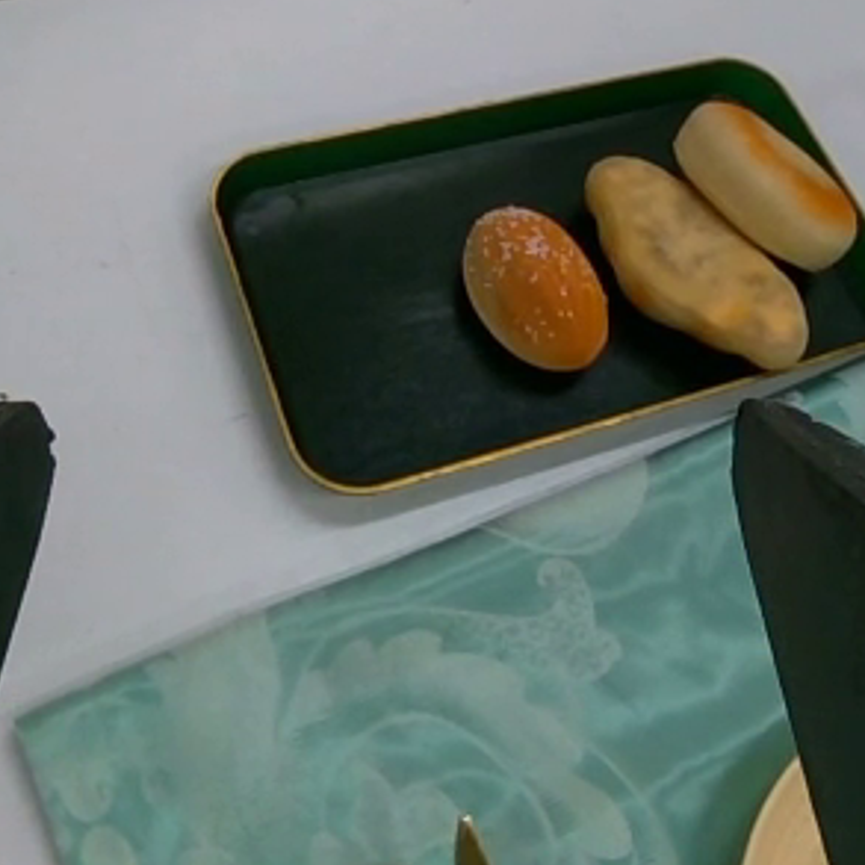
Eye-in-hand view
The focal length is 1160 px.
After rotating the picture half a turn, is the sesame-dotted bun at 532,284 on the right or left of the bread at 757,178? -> right
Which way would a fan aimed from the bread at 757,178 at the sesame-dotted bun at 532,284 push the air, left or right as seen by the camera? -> left
